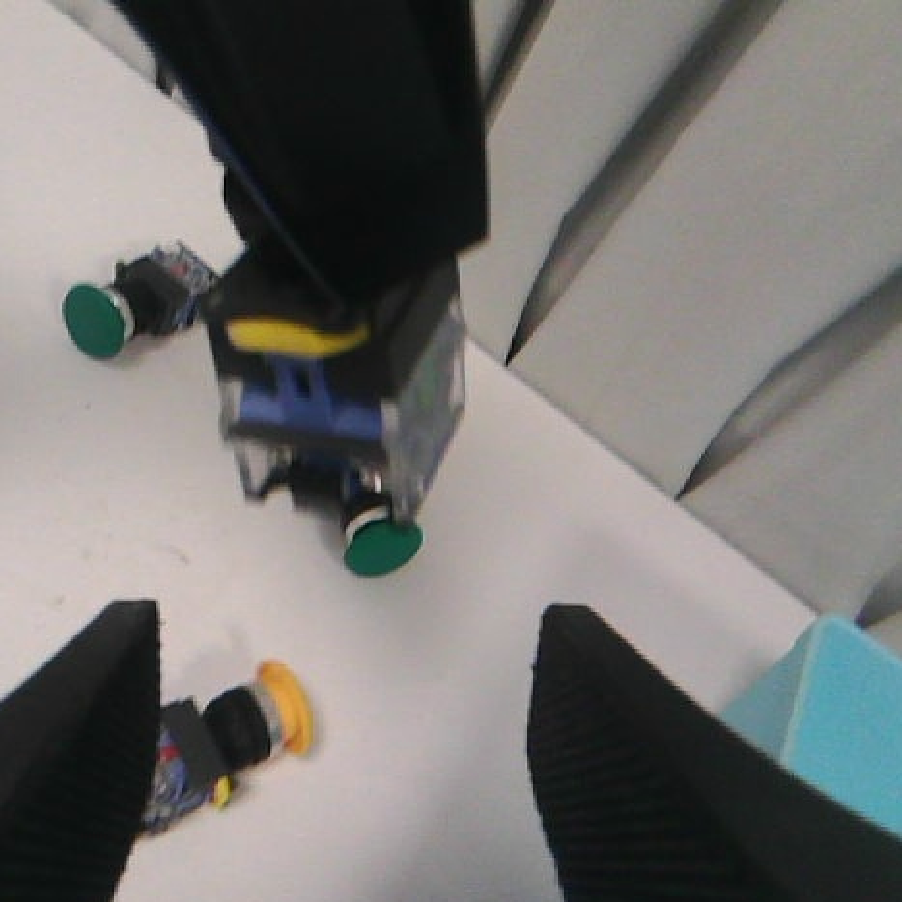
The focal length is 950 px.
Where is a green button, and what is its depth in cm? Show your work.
Position in the image: (95, 323)
Edge pixels: (77, 285), (112, 356)
Span in the image = √((112 − 77)² + (356 − 285)²) = 79 px
True span ≈ 3.8 cm
Distance = focal length × true span ÷ span in the image = 950 × 3.8 ÷ 79 = 45.7 cm
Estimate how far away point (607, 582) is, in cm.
50.6
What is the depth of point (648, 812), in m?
0.080
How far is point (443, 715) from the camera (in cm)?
42.2
